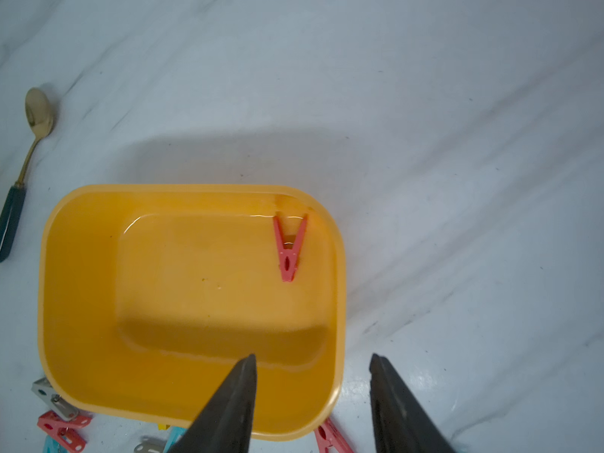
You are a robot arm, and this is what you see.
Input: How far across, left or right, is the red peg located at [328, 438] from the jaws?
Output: 1.1 centimeters right.
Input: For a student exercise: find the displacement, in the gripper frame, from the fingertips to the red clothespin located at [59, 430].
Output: 26.7 centimeters left, 20.6 centimeters down, 8.3 centimeters forward.
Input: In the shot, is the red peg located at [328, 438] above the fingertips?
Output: No.
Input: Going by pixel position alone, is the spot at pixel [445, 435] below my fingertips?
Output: Yes.
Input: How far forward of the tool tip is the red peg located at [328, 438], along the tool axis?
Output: 5.8 centimeters.
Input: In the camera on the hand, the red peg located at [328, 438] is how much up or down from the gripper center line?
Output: 16.3 centimeters down.
